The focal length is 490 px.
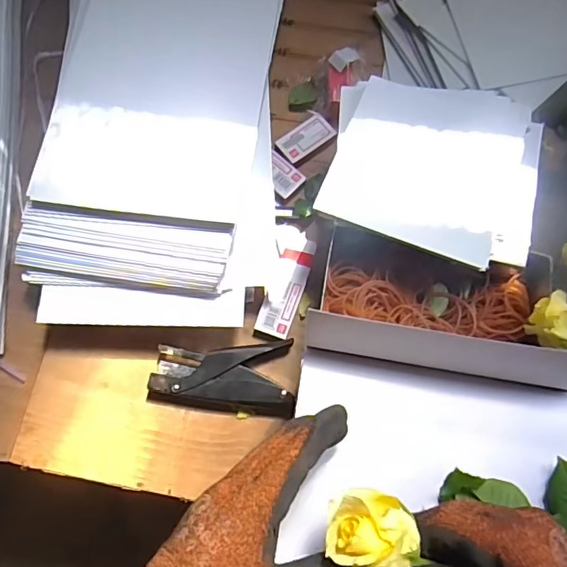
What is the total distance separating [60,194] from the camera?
0.486 meters

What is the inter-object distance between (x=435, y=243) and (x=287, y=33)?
15.54 inches

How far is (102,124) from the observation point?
502 mm

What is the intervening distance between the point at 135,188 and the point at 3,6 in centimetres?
32.8

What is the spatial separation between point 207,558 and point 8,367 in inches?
14.64

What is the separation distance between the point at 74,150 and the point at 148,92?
0.107 metres

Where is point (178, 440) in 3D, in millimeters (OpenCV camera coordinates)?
(-109, 162, 504)

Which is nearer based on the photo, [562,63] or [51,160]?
[51,160]

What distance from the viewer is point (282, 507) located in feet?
0.916

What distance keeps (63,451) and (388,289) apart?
375 mm

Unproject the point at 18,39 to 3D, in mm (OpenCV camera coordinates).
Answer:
(-346, -318, 635)

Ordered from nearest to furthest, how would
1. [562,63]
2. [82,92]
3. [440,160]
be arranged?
[440,160]
[82,92]
[562,63]

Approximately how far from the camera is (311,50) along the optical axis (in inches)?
25.41

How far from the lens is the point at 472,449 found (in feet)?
1.171

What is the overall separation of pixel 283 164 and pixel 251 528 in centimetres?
41.6

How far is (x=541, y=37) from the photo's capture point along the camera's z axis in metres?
0.632

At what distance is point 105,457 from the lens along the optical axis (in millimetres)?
502

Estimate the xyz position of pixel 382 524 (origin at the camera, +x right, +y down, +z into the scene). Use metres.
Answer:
(0.055, 0.134, 0.270)

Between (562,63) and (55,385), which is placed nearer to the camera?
(55,385)

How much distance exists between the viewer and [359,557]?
0.262 m

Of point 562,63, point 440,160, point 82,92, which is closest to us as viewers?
point 440,160

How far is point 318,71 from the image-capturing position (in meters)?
0.620

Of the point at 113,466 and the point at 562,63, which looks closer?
the point at 113,466
